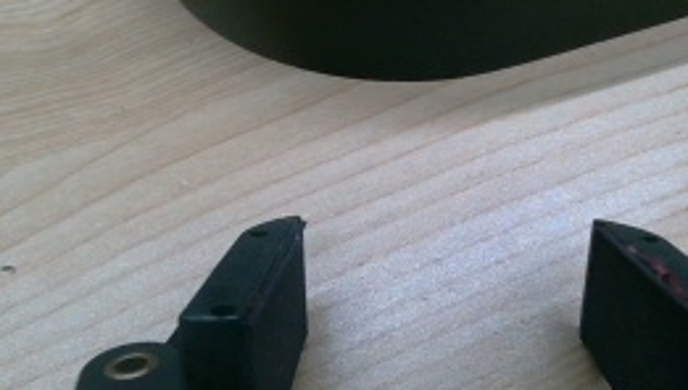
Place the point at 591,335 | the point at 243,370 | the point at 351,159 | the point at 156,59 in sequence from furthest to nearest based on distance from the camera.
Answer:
the point at 156,59 > the point at 351,159 > the point at 591,335 > the point at 243,370

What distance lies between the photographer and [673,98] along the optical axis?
0.13 metres

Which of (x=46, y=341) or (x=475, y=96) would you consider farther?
(x=475, y=96)

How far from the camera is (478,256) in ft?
0.37

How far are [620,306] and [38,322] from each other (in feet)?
0.34

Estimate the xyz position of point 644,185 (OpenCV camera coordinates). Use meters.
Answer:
(0.066, -0.002, 0.121)

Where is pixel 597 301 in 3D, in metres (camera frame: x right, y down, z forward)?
(0.040, 0.017, 0.086)

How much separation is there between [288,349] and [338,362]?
24 millimetres

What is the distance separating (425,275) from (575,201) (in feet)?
0.12

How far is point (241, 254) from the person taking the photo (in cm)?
8.1

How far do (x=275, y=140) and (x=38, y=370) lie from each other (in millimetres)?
66

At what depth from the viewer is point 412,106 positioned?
0.14 metres

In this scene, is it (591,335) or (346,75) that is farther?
(346,75)

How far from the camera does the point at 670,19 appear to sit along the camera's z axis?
0.15 meters

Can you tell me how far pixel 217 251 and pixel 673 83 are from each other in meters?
0.12

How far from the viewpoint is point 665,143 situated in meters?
0.13

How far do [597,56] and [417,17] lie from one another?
0.170 ft

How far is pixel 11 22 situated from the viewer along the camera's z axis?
163mm

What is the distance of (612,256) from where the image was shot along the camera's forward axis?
8.1 cm

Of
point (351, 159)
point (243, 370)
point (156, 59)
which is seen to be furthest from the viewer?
point (156, 59)

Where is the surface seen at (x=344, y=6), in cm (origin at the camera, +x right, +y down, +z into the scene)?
(0.0, -4.0, 12.6)

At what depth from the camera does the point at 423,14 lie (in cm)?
12.5
